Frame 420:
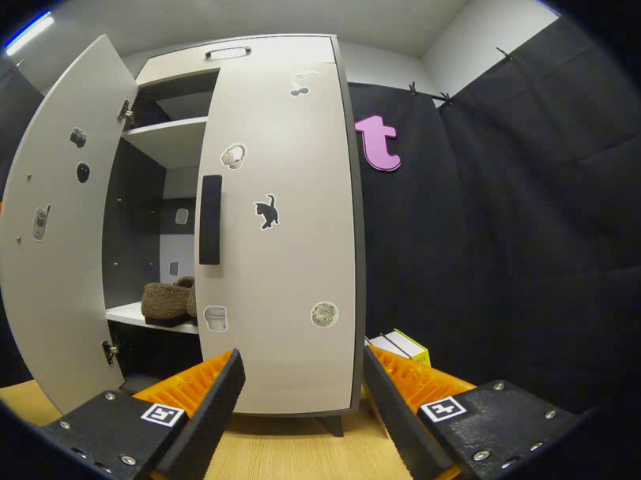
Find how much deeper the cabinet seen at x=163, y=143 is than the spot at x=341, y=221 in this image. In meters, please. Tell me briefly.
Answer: 0.091 metres behind.
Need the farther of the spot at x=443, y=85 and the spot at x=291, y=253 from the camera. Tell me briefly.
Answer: The spot at x=443, y=85 lies farther out.
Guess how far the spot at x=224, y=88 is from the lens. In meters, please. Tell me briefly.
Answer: It's roughly 0.385 metres from the lens.
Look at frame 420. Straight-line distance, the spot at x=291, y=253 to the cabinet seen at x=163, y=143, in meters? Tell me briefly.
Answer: It's about 0.449 metres.
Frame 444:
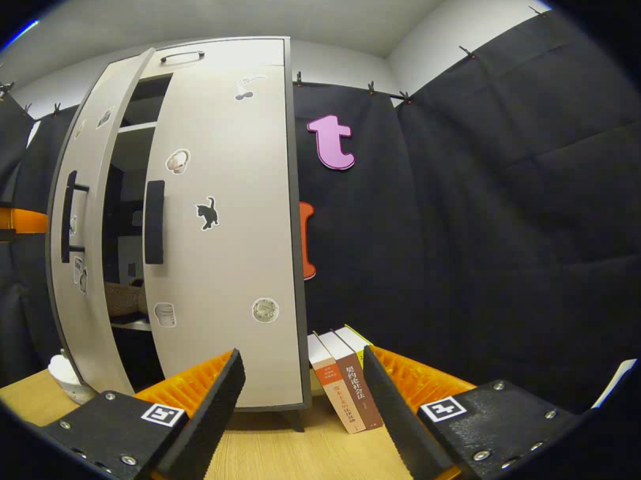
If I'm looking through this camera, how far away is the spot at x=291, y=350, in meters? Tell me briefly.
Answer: Looks like 0.385 metres.
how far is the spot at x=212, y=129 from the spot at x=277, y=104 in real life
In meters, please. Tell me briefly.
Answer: About 0.138 metres, straight-line.
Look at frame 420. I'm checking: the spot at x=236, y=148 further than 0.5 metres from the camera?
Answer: nope
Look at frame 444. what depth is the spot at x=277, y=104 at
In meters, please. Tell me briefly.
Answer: About 0.412 metres.
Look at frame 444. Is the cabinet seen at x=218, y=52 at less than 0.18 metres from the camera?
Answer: nope
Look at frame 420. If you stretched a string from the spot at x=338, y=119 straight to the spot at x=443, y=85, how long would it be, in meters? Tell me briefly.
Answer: approx 1.659 metres
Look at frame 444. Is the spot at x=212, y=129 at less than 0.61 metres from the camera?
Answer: yep
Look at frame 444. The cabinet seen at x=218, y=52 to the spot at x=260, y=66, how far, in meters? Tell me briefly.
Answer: Looks like 0.135 metres.
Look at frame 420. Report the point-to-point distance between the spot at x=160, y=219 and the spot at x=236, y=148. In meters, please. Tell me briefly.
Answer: roughly 0.452 metres
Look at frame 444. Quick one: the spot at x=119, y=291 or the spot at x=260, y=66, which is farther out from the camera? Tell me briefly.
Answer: the spot at x=260, y=66
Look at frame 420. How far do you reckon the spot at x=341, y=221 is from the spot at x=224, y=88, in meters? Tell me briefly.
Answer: I'd say 0.377 metres.
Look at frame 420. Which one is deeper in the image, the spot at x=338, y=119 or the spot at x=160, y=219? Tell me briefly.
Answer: I think the spot at x=160, y=219.
